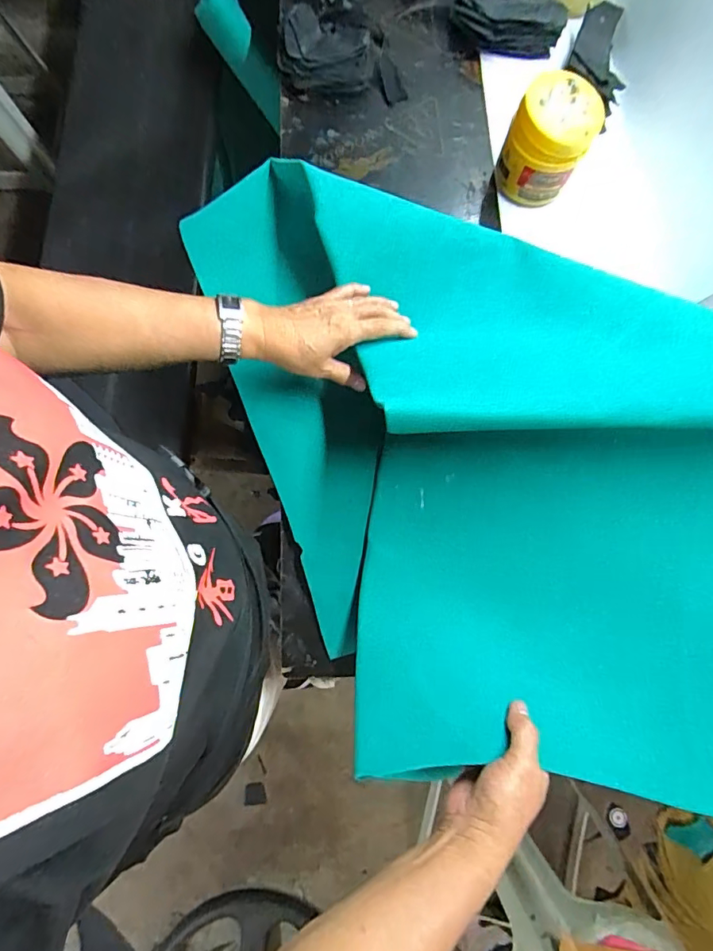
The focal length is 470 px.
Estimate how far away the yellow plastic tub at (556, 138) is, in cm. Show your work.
Edge pixels: (585, 78), (507, 200)
Real size ≈ 15.9 cm
Size in pixels = sqrt((585 - 507)^2 + (200 - 78)^2) = 145 px
Distance = focal length * real size / size in pixels = 470 * 15.9 / 145 = 51.5 cm
